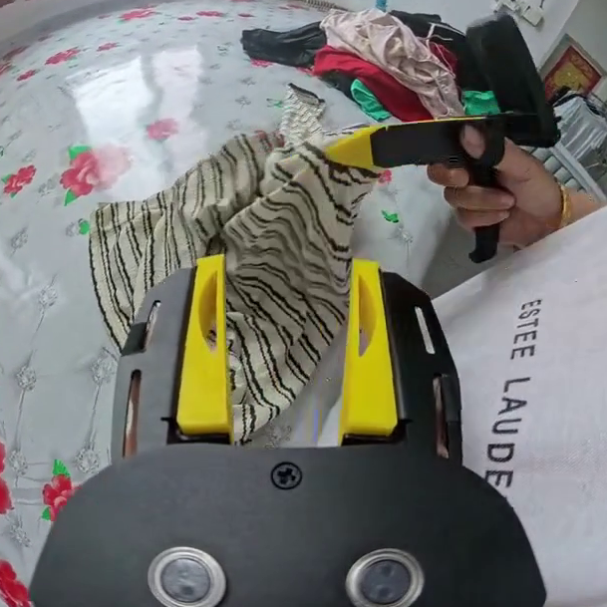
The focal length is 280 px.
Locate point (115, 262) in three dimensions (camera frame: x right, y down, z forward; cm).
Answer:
(-29.0, -5.4, 36.9)

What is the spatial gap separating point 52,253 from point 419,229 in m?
0.707

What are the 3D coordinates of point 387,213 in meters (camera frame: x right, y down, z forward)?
(0.176, -0.182, 0.545)

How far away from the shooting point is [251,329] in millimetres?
375

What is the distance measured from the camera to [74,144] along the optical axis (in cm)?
43.2

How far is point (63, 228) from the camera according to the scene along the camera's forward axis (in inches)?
14.50

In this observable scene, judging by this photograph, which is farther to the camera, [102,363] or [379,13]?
[379,13]

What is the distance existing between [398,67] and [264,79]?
16.96 inches

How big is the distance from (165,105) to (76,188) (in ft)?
1.086

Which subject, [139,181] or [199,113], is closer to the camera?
[139,181]

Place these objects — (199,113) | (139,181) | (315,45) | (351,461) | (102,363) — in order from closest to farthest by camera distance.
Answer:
(351,461) < (102,363) < (139,181) < (199,113) < (315,45)

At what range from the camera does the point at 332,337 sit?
0.402 metres

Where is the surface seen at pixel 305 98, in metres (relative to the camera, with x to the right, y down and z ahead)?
(0.009, -0.537, 0.610)

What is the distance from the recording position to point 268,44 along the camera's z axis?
0.726 metres

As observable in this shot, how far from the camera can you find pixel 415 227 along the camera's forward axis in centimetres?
55.6

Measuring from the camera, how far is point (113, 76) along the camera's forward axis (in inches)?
21.49

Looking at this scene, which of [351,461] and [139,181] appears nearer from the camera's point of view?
[351,461]

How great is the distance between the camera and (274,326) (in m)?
0.383

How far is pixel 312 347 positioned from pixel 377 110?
770mm

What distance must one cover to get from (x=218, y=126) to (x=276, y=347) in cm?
52.0

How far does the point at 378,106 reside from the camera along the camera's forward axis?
28.44 inches

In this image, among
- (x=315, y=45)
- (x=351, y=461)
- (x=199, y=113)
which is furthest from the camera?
(x=315, y=45)

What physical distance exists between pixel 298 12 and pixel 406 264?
6.165ft
